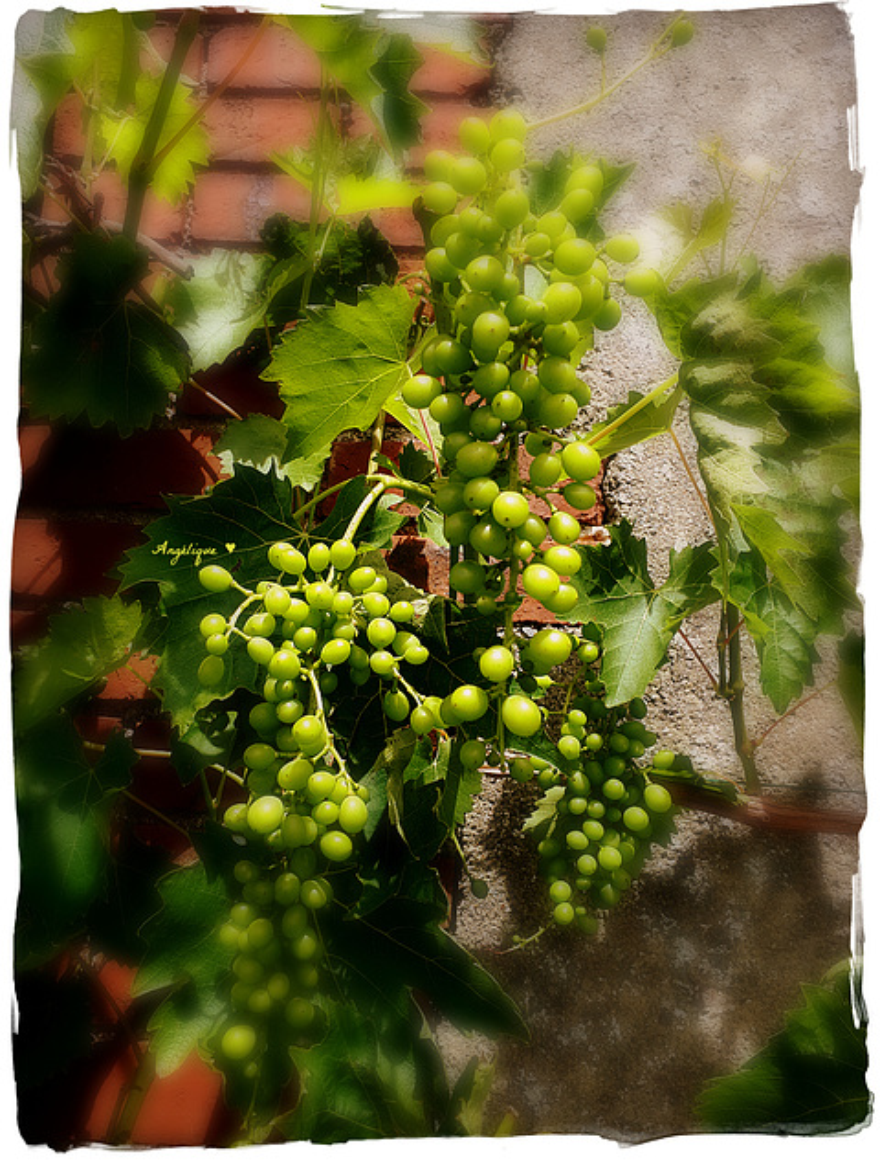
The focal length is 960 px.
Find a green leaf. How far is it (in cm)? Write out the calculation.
Pixel: (186, 600)
Opposite edges: (175, 723), (241, 466)
Span in pixels = √((241 − 175)² + (723 − 466)²) = 265 px
Real span ≈ 13.1 cm
Depth = focal length × real span / span in pixels = 960 × 13.1 / 265 = 47.5 cm
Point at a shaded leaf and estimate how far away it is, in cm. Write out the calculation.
Pixel: (101, 342)
Opposite edges: (96, 233), (107, 422)
Span in pixels = √((107 − 96)² + (422 − 233)²) = 189 px
Real span ≈ 10.5 cm
Depth = focal length × real span / span in pixels = 960 × 10.5 / 189 = 53.3 cm
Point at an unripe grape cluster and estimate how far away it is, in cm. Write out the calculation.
Pixel: (512, 360)
Opposite edges: (508, 110), (512, 598)
Span in pixels = √((512 − 508)² + (598 − 110)²) = 488 px
Real span ≈ 20.9 cm
Depth = focal length × real span / span in pixels = 960 × 20.9 / 488 = 41.1 cm
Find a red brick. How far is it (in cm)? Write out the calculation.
Pixel: (118, 466)
Opposite edges: (26, 474), (219, 461)
Span in pixels = √((219 − 26)² + (474 − 461)²) = 193 px
Real span ≈ 12.4 cm
Depth = focal length × real span / span in pixels = 960 × 12.4 / 193 = 61.7 cm
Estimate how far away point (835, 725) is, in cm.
59.9
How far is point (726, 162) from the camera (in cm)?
59.7
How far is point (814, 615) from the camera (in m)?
0.510
